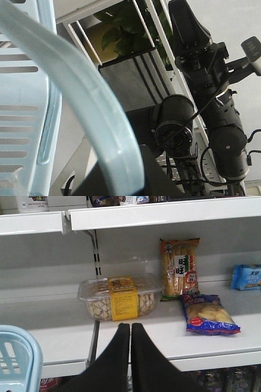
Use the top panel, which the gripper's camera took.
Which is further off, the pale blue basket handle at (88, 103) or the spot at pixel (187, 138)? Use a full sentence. Of the pale blue basket handle at (88, 103) and the spot at pixel (187, 138), the one sitting further away is the spot at pixel (187, 138).
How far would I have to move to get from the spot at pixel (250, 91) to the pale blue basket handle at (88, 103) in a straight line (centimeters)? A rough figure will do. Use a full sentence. distance from the spot at pixel (250, 91) to the pale blue basket handle at (88, 103) is roughly 110 cm
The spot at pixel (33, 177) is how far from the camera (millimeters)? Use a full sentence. Relative to the camera, the spot at pixel (33, 177) sits at a depth of 251 mm.
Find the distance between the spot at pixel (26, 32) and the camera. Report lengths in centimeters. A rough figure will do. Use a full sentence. The range from the camera to the spot at pixel (26, 32) is 9 cm.
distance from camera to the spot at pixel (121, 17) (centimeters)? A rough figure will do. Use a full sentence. From the viewpoint of this photo, the spot at pixel (121, 17) is 157 cm away.
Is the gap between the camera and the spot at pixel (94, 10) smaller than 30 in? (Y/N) N.
